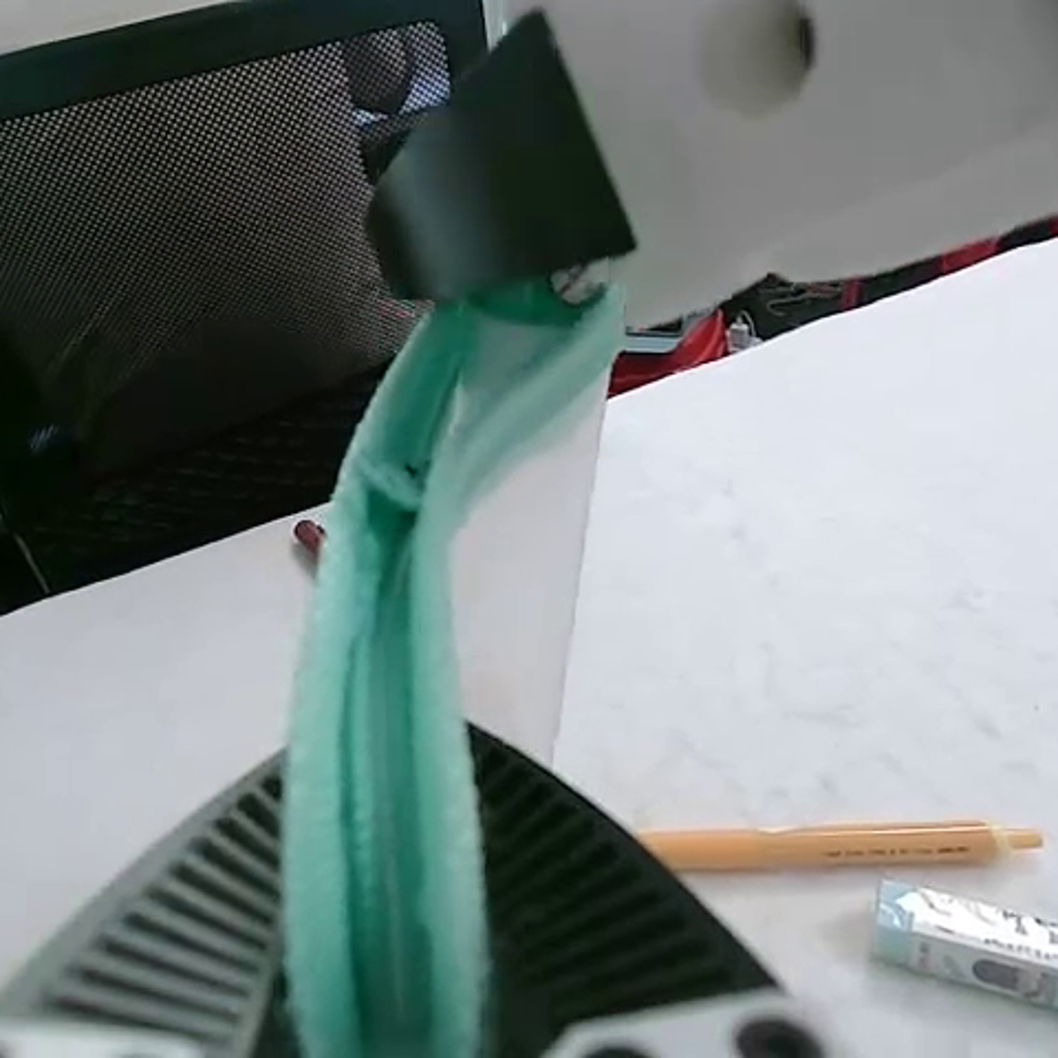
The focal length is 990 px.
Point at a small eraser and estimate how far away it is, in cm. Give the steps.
Position in the image: (1006, 951)
Edges: (996, 992), (1017, 913)
Span in pixels = sqrt((1017 - 996)**2 + (992 - 913)**2) = 82 px
Real span ~ 1.9 cm
Depth = focal length * real span / span in pixels = 990 * 1.9 / 82 = 22.9 cm
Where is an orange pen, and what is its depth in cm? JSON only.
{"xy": [836, 838], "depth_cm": 28.2}
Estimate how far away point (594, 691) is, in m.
0.35
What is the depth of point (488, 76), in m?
0.11
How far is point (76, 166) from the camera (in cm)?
65.6
